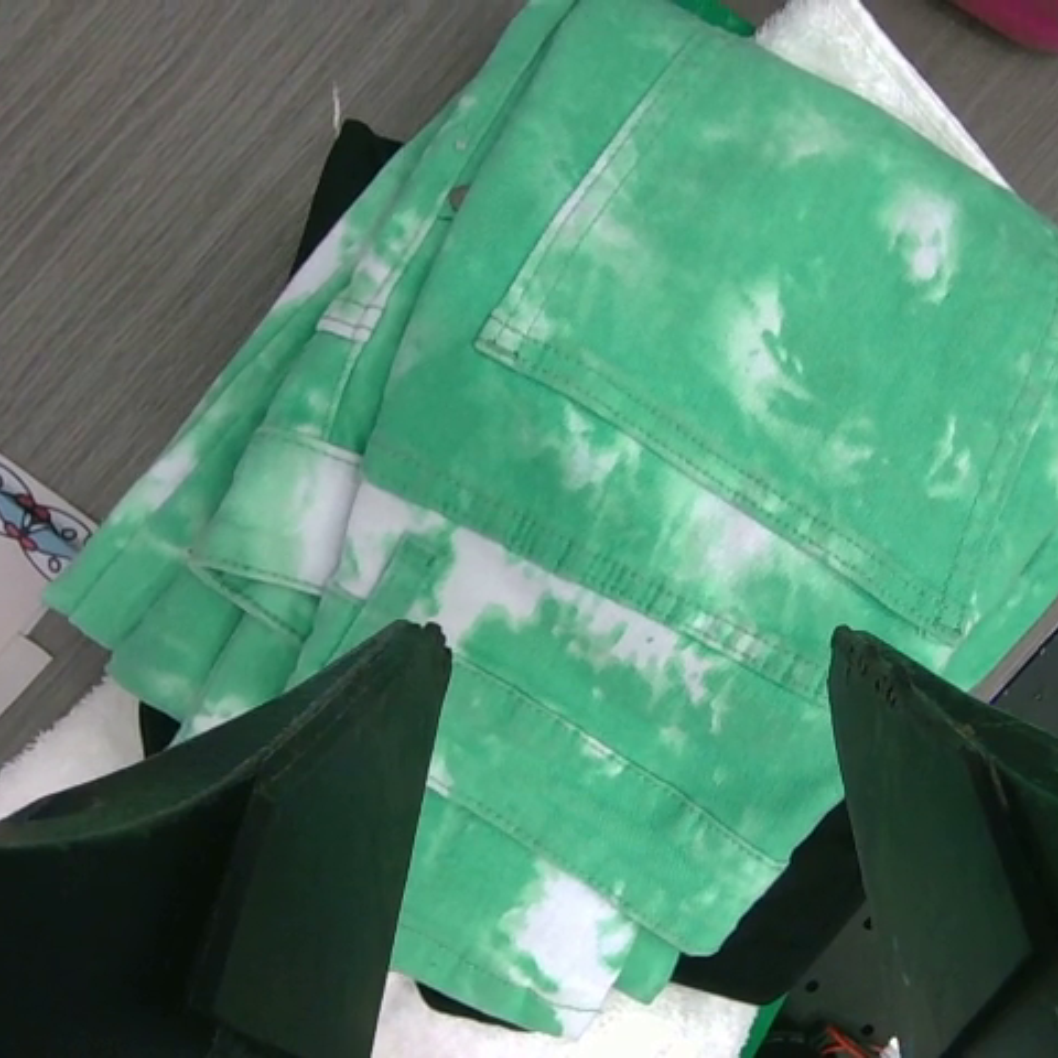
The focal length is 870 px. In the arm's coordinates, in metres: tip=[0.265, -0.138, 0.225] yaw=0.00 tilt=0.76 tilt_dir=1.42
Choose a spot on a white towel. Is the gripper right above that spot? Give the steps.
White towel: at (829, 38)
Going straight down, the gripper lands at: (586, 556)
Gap right in the image: about 0.079 m
Gap up in the image: about 0.156 m
Image right, in the arm's axes = (cos(yaw), sin(yaw)) = (cos(0.00), sin(0.00)) = (1.000, 0.000)
Image up, in the arm's axes = (-sin(yaw), cos(yaw)) = (0.000, 1.000)
Move = gap right * image right + gap up * image up = 0.079 * (1.000, 0.000) + 0.156 * (0.000, 1.000) = (0.079, 0.156) m
Target = tip + move = (0.265, -0.138) + (0.079, 0.156) = (0.344, 0.018) m
Length of the move = sqrt(0.079^2 + 0.156^2) = 0.175 m
Lined up (within 0.02 m)? 0.175 >= 0.02, so no
